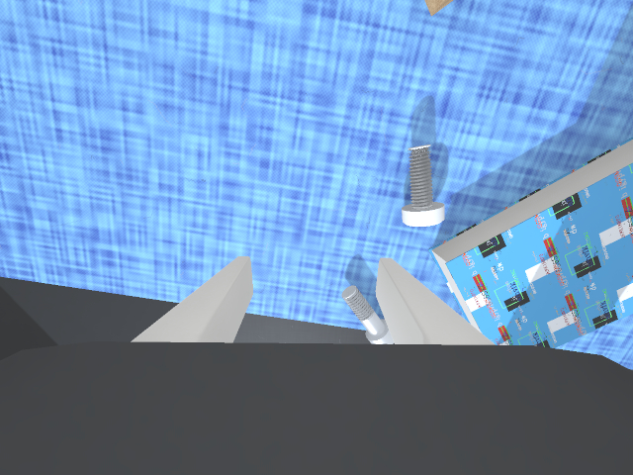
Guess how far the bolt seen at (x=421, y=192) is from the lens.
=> 182 mm
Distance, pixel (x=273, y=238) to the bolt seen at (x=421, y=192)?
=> 124 mm
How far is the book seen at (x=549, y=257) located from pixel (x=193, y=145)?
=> 284 mm
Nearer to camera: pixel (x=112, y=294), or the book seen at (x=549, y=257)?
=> the book seen at (x=549, y=257)
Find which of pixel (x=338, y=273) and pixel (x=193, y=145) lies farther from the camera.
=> pixel (x=338, y=273)
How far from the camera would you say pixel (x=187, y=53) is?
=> 173 mm
